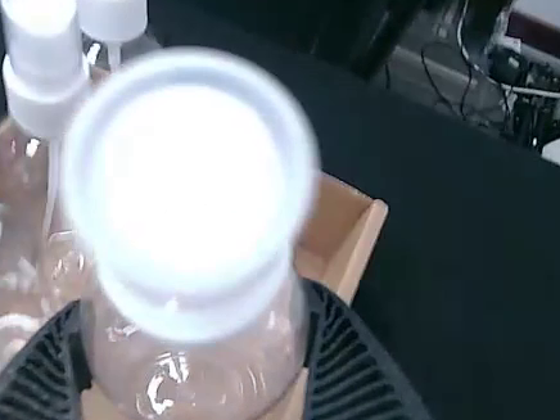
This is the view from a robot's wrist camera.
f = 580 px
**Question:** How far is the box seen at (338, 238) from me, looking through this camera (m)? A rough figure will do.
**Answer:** Approximately 0.26 meters

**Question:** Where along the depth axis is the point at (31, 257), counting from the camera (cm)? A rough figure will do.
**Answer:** Approximately 17 centimeters

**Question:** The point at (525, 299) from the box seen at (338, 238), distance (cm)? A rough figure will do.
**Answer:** Approximately 10 centimeters

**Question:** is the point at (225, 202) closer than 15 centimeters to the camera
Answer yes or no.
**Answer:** Yes

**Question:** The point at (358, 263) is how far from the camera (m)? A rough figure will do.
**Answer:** Approximately 0.23 meters

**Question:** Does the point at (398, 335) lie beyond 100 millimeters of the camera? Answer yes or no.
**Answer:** Yes

